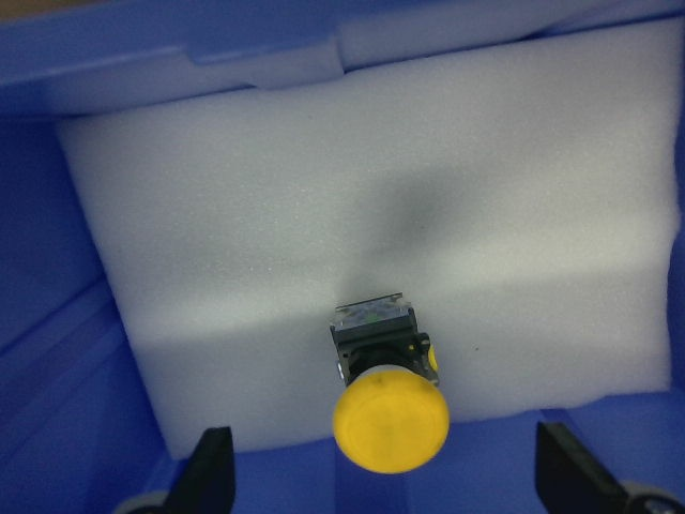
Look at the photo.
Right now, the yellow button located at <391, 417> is 1.8 centimetres from the gripper tips.
